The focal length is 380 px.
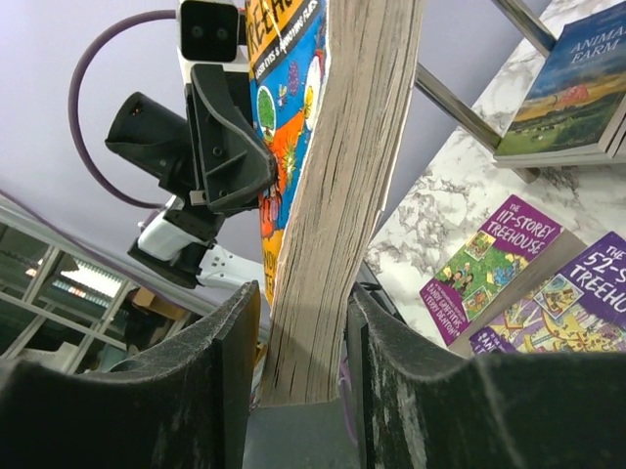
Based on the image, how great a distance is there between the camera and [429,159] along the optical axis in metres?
0.853

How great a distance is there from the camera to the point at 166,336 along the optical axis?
2.509 metres

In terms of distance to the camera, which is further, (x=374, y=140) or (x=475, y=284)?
(x=475, y=284)

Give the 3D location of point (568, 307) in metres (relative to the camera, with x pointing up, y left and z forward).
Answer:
(-0.071, -0.258, 0.387)

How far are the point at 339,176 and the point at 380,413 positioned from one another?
0.232ft

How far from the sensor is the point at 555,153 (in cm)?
42.2

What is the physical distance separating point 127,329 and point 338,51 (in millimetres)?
2742

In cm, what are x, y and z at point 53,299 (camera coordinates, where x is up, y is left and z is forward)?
(-41.5, 175.1, 252.5)

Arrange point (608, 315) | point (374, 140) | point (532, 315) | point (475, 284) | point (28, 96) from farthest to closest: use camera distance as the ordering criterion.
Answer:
1. point (28, 96)
2. point (475, 284)
3. point (532, 315)
4. point (608, 315)
5. point (374, 140)

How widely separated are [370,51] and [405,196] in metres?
0.748

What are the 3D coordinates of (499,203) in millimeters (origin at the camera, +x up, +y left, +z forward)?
(51, -278, 578)

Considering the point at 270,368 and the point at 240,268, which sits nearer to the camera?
the point at 270,368

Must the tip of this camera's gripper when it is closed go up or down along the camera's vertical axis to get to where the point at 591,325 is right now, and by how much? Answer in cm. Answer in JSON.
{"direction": "down", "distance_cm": 6.5}

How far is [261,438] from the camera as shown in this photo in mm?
831

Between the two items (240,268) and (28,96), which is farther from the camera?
(28,96)

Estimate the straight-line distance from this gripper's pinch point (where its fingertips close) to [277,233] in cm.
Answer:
6.7

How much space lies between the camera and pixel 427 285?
0.587 meters

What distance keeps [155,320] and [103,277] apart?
466mm

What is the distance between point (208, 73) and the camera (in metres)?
0.258

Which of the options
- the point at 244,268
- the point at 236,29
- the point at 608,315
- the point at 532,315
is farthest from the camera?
the point at 244,268

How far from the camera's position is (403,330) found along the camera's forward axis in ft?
0.303

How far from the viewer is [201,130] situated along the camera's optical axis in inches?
10.16

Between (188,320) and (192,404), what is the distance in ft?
8.331

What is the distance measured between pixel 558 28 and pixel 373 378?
831mm

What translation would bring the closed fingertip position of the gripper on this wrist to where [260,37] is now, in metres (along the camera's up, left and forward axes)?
(0.122, 0.023, 0.045)

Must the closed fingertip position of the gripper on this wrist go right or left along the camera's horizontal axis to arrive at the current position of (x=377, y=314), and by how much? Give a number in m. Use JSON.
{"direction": "right", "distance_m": 0.022}

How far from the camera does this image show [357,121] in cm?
11.4
